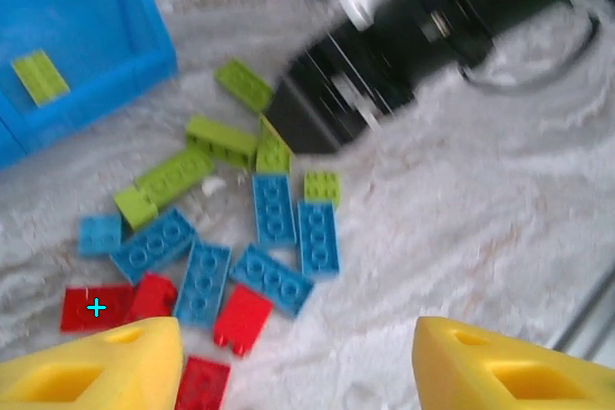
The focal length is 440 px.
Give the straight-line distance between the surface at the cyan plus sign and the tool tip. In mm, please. 272mm.
